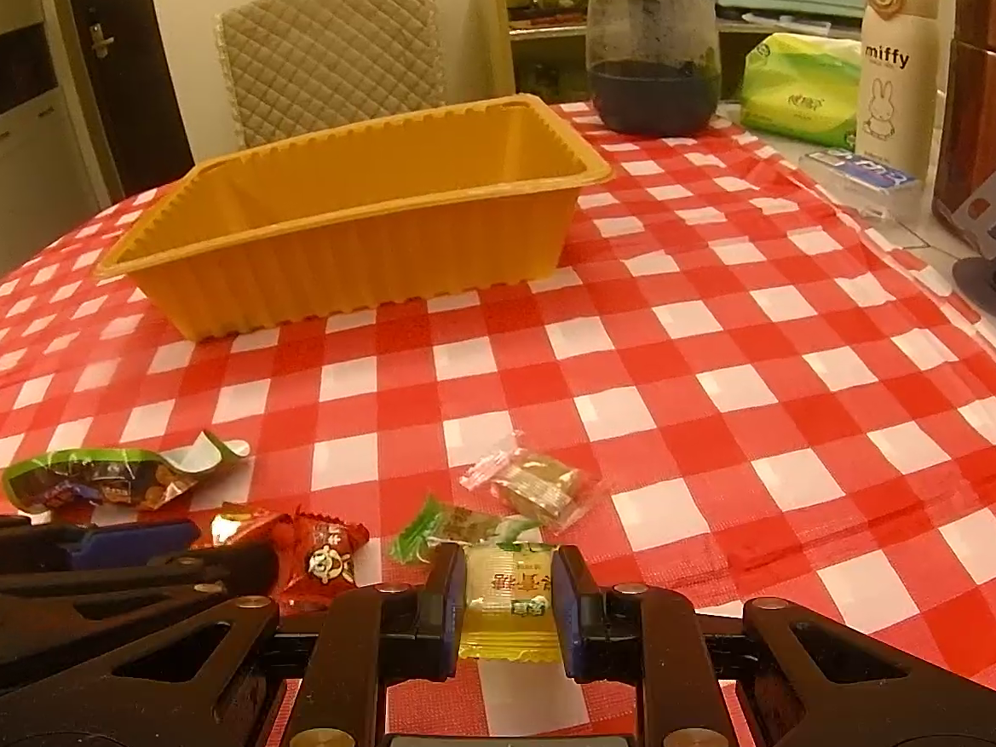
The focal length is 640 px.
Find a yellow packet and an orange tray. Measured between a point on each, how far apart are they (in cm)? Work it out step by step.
Yellow packet: pixel (507, 623), depth ≈ 12.8 cm
Orange tray: pixel (422, 204), depth ≈ 28.3 cm
Gap in the image plane ≈ 14.4 cm
Depth gap = 28.3 - 12.8 = 15.5 cm
Total distance = √(gap in the image plane² + depth gap²) = √(14.4² + 15.5²) = 21.2 cm
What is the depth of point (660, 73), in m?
0.495
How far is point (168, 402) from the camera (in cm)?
30.0
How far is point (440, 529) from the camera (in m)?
0.203
